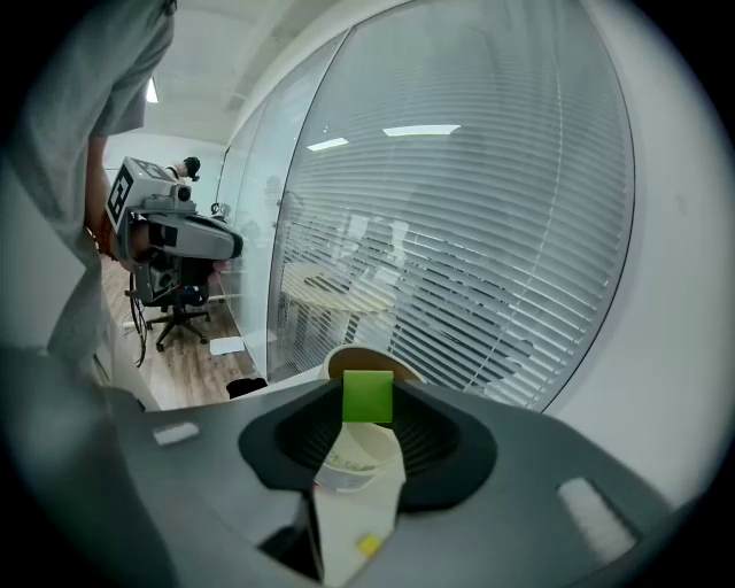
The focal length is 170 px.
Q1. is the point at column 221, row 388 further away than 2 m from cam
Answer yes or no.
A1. No.

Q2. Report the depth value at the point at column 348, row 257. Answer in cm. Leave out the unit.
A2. 51.6

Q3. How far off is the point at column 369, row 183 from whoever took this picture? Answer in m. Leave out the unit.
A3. 0.440

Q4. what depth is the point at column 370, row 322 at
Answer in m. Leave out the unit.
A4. 0.492

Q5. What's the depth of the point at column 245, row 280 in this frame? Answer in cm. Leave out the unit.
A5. 107.9

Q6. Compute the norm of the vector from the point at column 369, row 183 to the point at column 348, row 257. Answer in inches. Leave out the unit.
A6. 8.9

